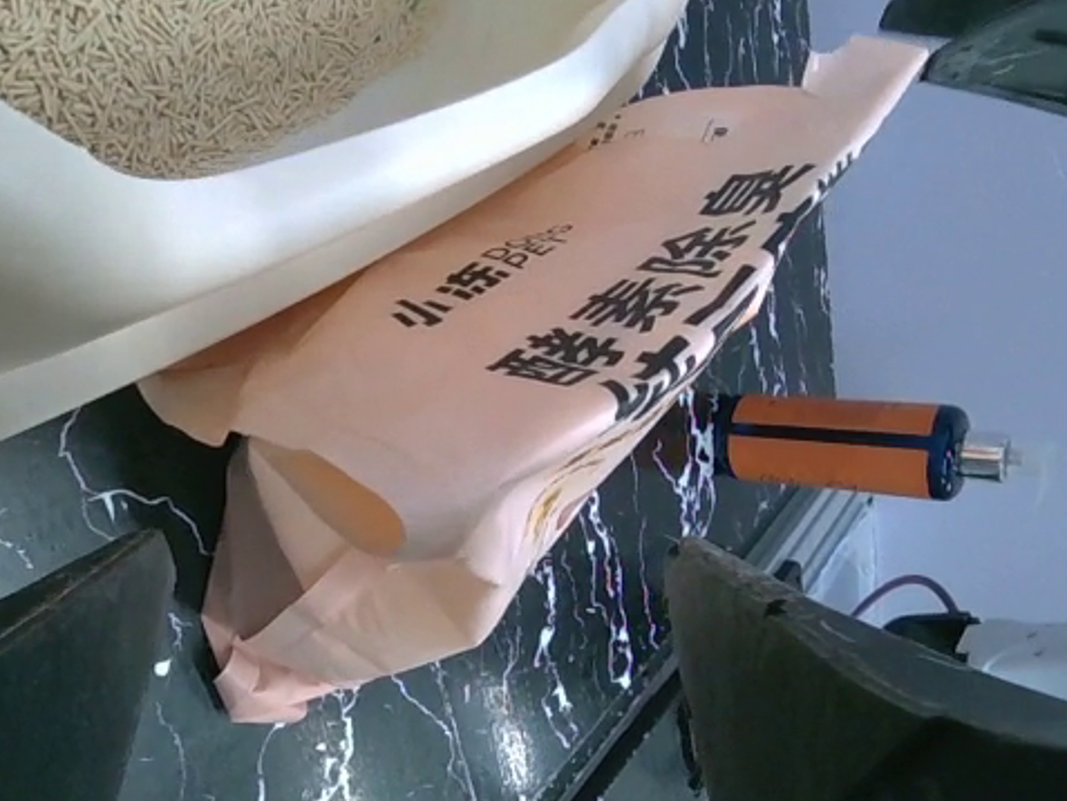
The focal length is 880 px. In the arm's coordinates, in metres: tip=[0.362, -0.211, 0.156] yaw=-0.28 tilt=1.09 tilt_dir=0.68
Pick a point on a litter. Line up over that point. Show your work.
Litter: pixel (106, 7)
Spot straight below the gripper: (410, 550)
Offset right in the image ≈ 0.010 m (measured parallel to the ground, though from here the point appears left of the landing spot)
Offset up in the image ≈ 0.129 m
Image right, in the arm's axes = (cos(yaw), sin(yaw)) = (cos(-0.28), sin(-0.28)) = (0.961, -0.276)
Image up, in the arm's axes = (-sin(yaw), cos(yaw)) = (0.276, 0.961)
Move = offset right · image right + offset up · image up = 0.010 · (0.961, -0.276) + 0.129 · (0.276, 0.961) = (0.045, 0.121) m
Goal = tip + move = (0.362, -0.211) + (0.045, 0.121) = (0.407, -0.090) m
Distance to move = √(0.045² + 0.121²) = 0.129 m
Lined up already (within 0.02 m)? 0.129 ≥ 0.02, so no
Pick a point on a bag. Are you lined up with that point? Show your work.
Bag: pixel (553, 363)
Spot straight below the gripper: (410, 550)
Offset right in the image ≈ 0.037 m
Offset up in the image ≈ 0.033 m
Image right, in the arm's axes = (cos(yaw), sin(yaw)) = (cos(-0.28), sin(-0.28)) = (0.961, -0.276)
Image up, in the arm's axes = (-sin(yaw), cos(yaw)) = (0.276, 0.961)
Move = offset right · image right + offset up · image up = 0.037 · (0.961, -0.276) + 0.033 · (0.276, 0.961) = (0.045, 0.022) m
Goal = tip + move = (0.362, -0.211) + (0.045, 0.022) = (0.407, -0.189) m
Distance to move = √(0.045² + 0.022²) = 0.050 m
Lined up (within 0.02 m)? 0.050 ≥ 0.02, so no
